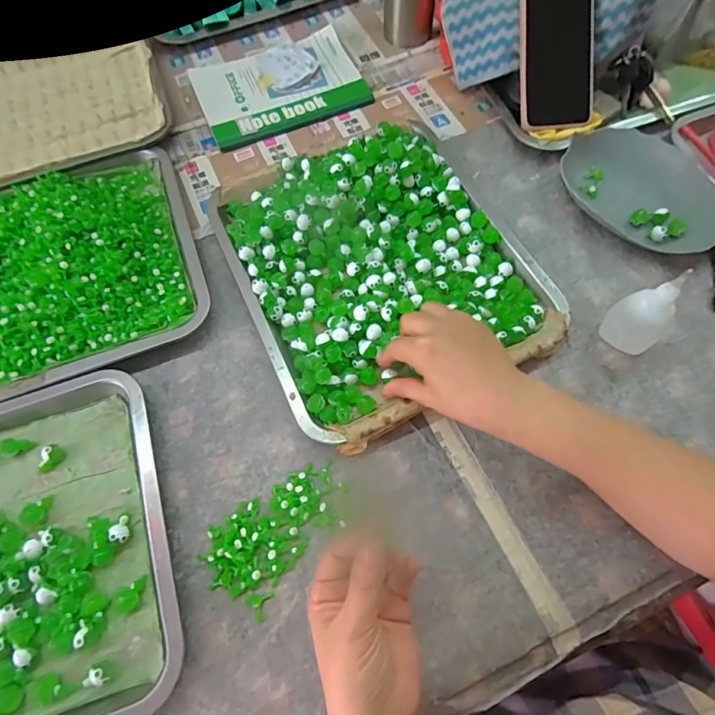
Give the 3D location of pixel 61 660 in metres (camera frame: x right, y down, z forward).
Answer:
(-0.212, 0.217, 0.324)

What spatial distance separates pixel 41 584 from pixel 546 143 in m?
0.609

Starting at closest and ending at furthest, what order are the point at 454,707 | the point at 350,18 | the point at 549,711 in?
the point at 454,707
the point at 549,711
the point at 350,18

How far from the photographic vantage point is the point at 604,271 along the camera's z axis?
0.441 m

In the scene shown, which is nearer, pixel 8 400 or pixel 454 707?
pixel 454 707

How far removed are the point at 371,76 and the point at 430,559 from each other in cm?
55.0

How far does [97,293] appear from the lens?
16.68 inches

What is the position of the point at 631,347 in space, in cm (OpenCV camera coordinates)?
(24.4, -0.9, 40.2)

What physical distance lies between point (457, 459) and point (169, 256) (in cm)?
34.1

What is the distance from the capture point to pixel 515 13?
468 millimetres

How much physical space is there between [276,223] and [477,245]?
19.7cm

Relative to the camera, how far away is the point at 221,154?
1.713 feet

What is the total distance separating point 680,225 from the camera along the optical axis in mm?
441

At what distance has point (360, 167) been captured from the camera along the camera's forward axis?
17.67 inches

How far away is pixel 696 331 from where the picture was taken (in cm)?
40.8

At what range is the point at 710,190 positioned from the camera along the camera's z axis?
43.7 centimetres

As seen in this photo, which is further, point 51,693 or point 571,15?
point 571,15

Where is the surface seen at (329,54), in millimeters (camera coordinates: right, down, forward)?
(-34, -378, 564)

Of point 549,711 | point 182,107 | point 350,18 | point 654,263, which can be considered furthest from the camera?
point 350,18

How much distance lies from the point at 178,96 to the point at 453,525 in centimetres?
57.6

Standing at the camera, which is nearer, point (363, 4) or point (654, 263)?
point (654, 263)

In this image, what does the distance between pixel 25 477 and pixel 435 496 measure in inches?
13.44

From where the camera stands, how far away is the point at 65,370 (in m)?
0.398
